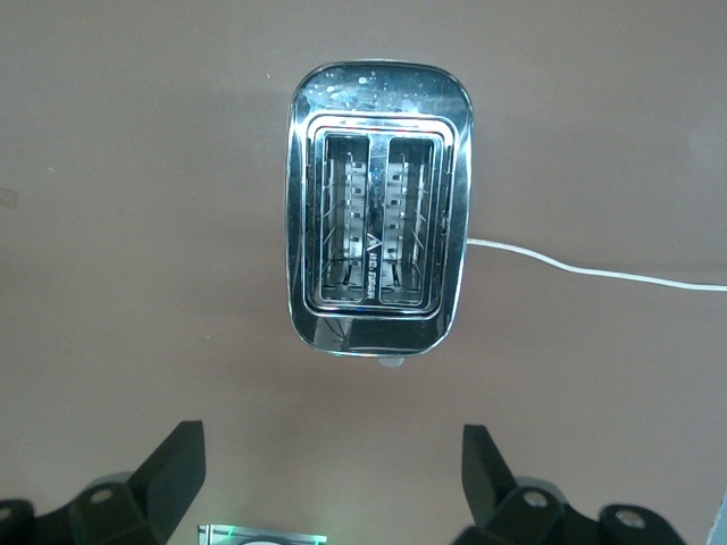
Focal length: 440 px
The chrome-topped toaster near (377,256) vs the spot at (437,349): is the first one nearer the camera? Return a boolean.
True

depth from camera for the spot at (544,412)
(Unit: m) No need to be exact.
I'd say 0.61 m.

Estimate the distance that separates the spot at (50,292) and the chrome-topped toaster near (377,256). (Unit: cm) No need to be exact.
I get 47 cm.

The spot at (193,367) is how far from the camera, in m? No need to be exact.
Somewhere near 0.60 m.

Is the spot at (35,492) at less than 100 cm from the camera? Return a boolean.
True

